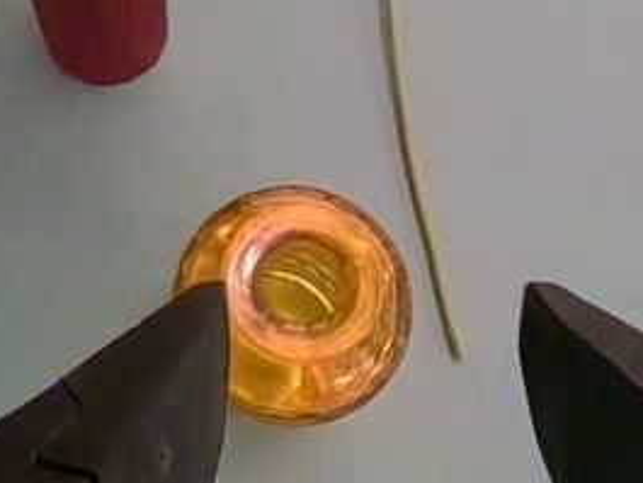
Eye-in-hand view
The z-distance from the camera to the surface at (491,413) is 31.5 cm.
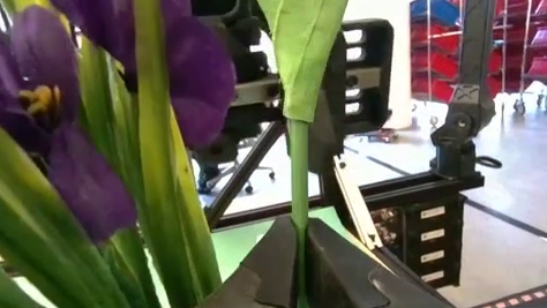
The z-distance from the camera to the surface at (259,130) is 19.8 cm.
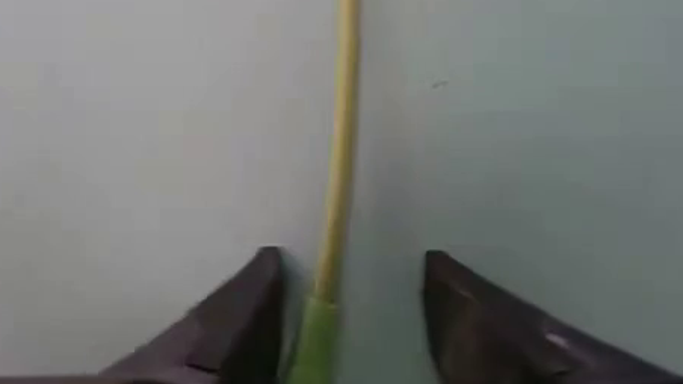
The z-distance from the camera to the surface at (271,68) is 10.2 cm.
